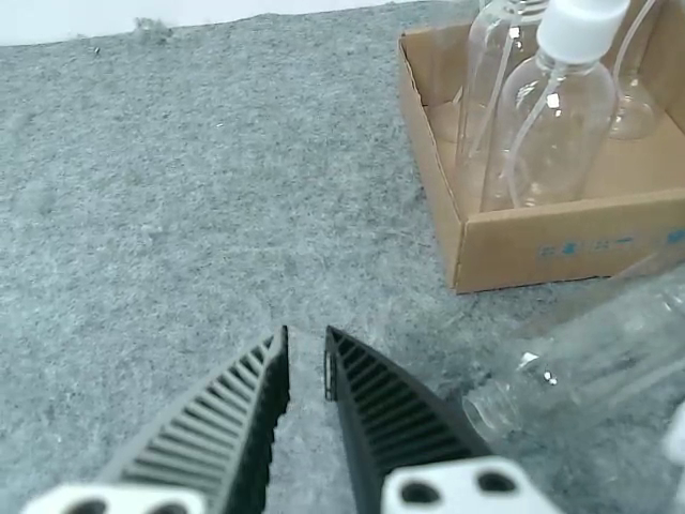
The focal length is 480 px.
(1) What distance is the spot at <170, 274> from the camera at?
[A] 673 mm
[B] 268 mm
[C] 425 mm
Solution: B
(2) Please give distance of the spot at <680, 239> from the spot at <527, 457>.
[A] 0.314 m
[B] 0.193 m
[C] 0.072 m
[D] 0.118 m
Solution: D
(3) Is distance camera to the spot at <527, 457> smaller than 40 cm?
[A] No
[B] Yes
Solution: B
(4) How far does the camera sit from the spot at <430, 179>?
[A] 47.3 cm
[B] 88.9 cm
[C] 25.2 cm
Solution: C
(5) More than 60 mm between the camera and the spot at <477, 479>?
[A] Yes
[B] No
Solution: A
